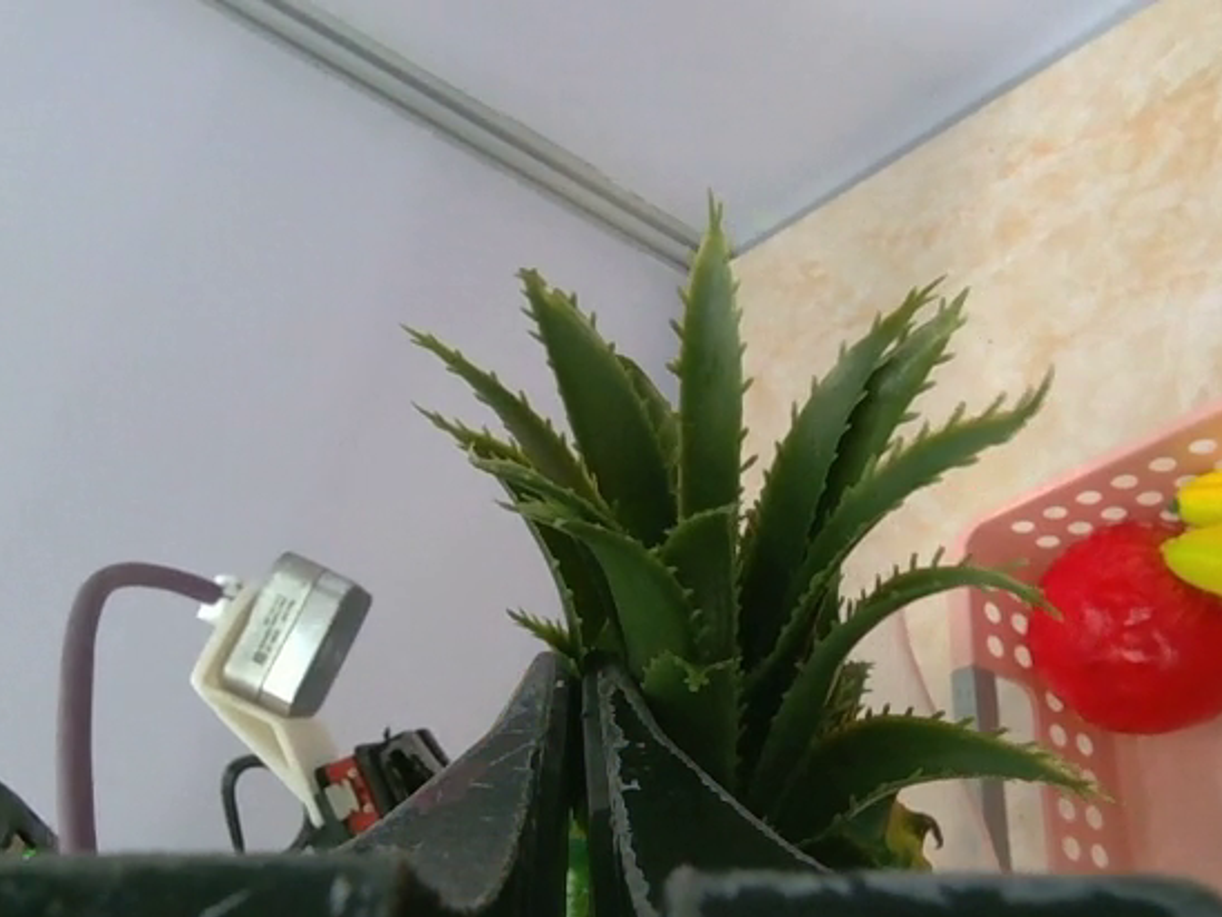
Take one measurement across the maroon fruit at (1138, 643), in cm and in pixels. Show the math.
Physical span ≈ 6.1 cm
Edge pixels: (1077, 714), (1188, 586)
Span in pixels = sqrt((1188 - 1077)^2 + (714 - 586)^2) = 169 px
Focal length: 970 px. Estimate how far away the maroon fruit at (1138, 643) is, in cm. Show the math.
Depth = focal length * physical span / span in pixels = 970 * 6.1 / 169 = 35.0 cm
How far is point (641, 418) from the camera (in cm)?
13.5
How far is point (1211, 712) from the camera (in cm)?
33.9
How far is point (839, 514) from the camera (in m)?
0.128
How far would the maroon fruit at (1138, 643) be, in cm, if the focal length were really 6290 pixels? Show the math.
Depth = focal length * physical span / span in pixels = 6290 * 6.1 / 169 = 227.0 cm
